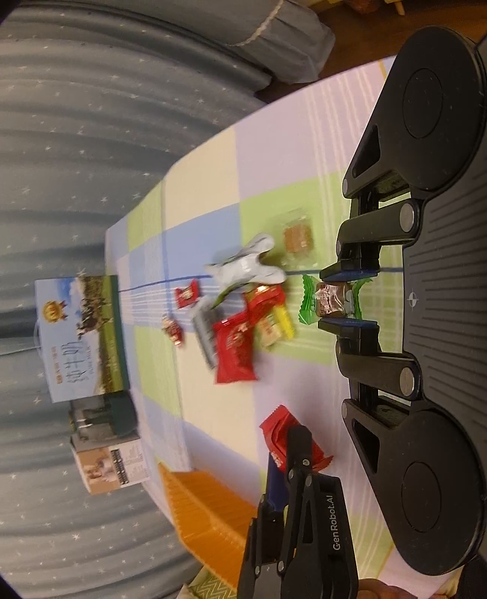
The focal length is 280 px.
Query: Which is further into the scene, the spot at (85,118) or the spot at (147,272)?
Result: the spot at (85,118)
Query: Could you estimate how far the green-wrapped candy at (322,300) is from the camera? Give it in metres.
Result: ~0.139 m
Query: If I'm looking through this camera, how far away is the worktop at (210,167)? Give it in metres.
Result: ~0.310 m
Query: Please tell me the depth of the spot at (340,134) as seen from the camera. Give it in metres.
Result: ~0.186 m
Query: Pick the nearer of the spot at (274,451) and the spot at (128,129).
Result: the spot at (274,451)
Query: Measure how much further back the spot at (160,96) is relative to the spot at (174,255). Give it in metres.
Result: ~0.416 m
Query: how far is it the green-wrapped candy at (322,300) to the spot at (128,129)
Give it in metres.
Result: ~1.050 m
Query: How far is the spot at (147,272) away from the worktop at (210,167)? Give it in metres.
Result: ~0.226 m
